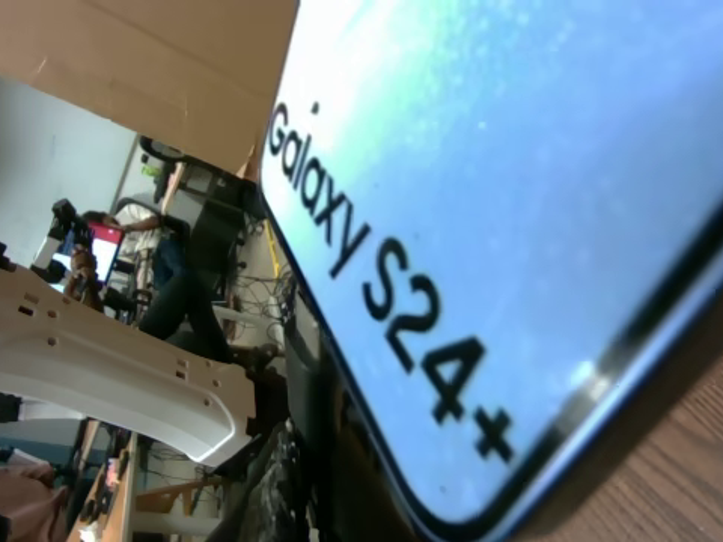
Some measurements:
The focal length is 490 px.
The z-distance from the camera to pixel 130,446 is 156.4 cm.
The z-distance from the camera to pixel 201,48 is 76.6 cm.
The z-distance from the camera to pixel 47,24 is 68.4 cm.
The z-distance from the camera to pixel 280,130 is 8.0 cm.
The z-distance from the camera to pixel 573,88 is 3.4 cm.
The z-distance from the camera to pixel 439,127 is 4.5 cm.
